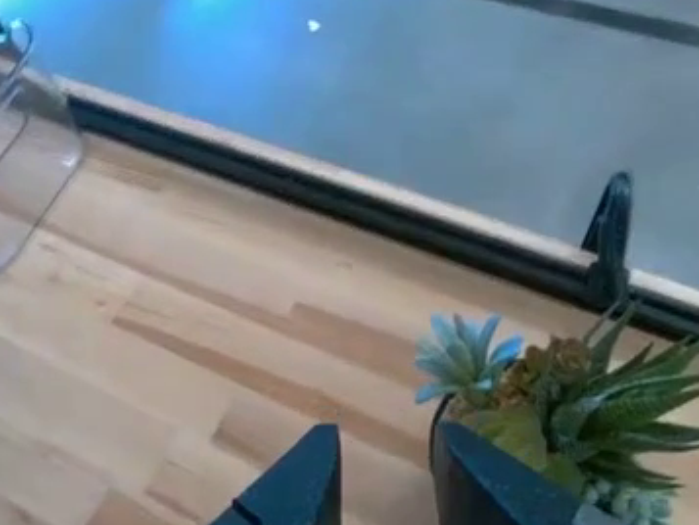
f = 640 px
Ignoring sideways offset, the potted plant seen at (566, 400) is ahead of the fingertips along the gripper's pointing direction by 0.173 m.
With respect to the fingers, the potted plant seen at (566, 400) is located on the right.
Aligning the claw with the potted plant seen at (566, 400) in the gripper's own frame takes 0.099 m right and 0.075 m down.
